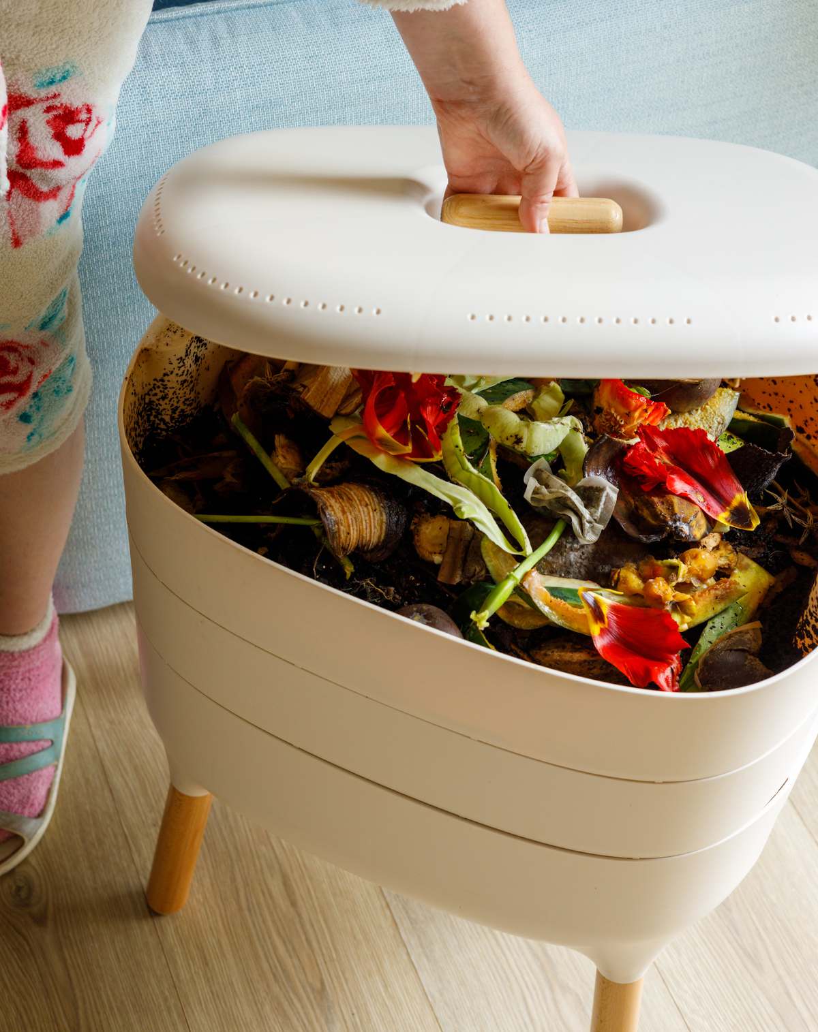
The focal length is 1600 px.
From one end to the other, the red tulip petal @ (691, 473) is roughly four inches.
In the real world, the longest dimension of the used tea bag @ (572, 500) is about two inches.
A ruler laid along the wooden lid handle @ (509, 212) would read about four inches.
